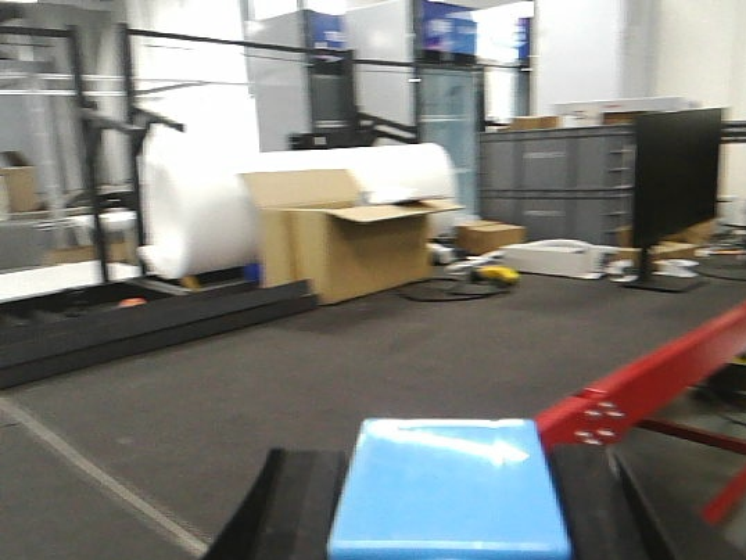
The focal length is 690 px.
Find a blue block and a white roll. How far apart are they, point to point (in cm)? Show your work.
Blue block: pixel (448, 546), depth ≈ 9.1 cm
White roll: pixel (201, 214), depth ≈ 195.8 cm
Offset across the image ≈ 74.0 cm
Depth offset = 195.8 - 9.1 = 186.7 cm
Straight-line distance = √(offset across the image² + depth offset²) = √(74.0² + 186.7²) = 200.8 cm
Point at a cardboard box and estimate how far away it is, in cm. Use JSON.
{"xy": [355, 250], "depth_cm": 190.3}
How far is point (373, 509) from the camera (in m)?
0.098
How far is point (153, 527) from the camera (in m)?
0.796
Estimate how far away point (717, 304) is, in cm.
162.9
